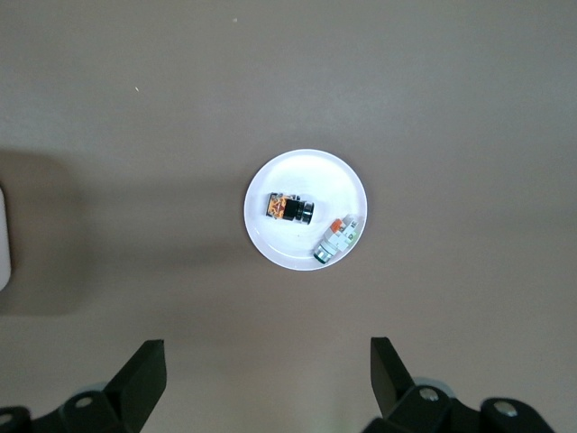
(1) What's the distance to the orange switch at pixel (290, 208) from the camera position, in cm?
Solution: Approximately 50.9 centimeters
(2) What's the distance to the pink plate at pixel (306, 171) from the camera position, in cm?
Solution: Approximately 52.5 centimeters
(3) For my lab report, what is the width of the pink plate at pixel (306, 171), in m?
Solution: Approximately 0.186 meters
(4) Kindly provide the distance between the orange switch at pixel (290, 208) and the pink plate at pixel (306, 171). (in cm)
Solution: Approximately 6.3 centimeters
